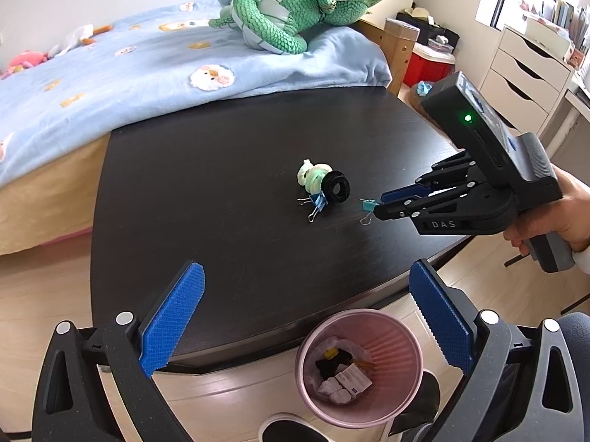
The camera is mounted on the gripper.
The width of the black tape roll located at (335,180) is 33 millimetres.
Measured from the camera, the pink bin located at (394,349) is 396 millimetres away.
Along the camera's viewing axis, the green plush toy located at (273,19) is 462 millimetres out.
